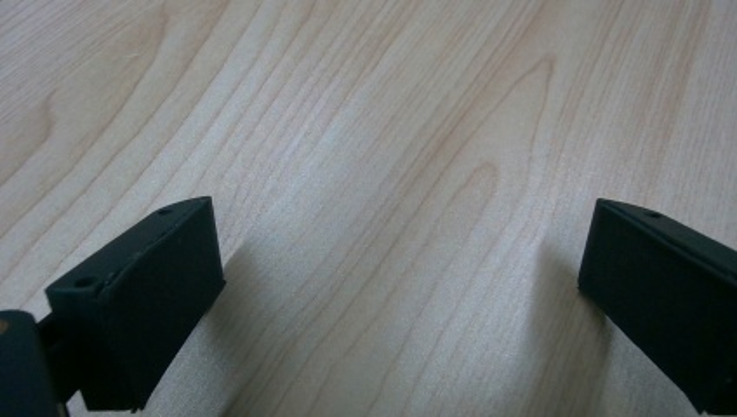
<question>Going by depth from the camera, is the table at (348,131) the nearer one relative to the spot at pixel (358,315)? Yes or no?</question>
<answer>no</answer>
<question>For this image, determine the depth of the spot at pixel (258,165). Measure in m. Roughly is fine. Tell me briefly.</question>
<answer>In camera coordinates, the spot at pixel (258,165) has a depth of 0.11 m.</answer>
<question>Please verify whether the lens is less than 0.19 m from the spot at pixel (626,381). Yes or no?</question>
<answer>yes</answer>
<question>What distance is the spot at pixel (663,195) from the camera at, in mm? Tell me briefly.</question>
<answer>The spot at pixel (663,195) lies at roughly 106 mm from the camera.</answer>
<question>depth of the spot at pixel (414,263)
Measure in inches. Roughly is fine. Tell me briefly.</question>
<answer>The spot at pixel (414,263) sits 4 in from the camera.</answer>
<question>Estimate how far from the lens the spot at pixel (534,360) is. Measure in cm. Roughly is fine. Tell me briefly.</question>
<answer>Seen from the camera, the spot at pixel (534,360) lies at a depth of 9 cm.</answer>
